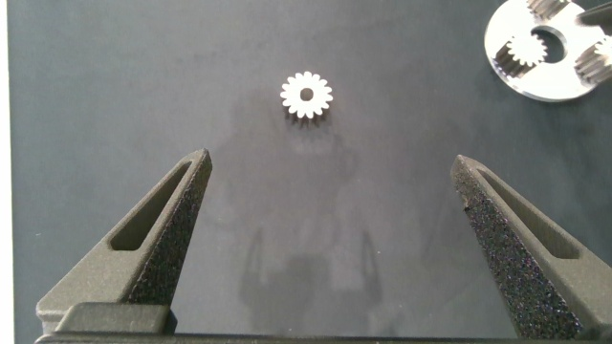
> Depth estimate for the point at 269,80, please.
34.5 cm
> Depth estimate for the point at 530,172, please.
33.1 cm
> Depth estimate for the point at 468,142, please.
33.6 cm
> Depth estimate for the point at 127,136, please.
32.5 cm
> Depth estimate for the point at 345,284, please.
29.9 cm
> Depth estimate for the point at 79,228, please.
30.2 cm
